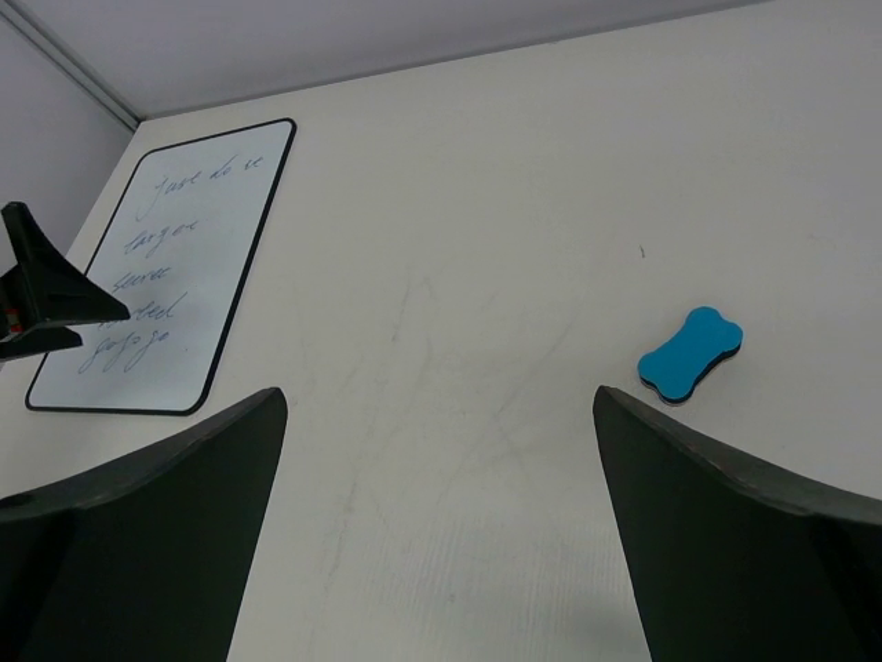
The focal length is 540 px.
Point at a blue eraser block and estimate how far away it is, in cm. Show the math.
Location: (709, 338)
Endpoints: (653, 388), (725, 320)
Size in the image = sqrt((725 - 653)^2 + (388 - 320)^2) = 99 px
Actual size ≈ 7.2 cm
Distance = focal length * actual size / size in the image = 540 * 7.2 / 99 = 39.3 cm
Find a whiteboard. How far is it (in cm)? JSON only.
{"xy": [172, 255], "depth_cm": 68.6}
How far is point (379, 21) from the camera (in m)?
0.648
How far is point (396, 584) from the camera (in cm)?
40.0
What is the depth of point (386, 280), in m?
0.535
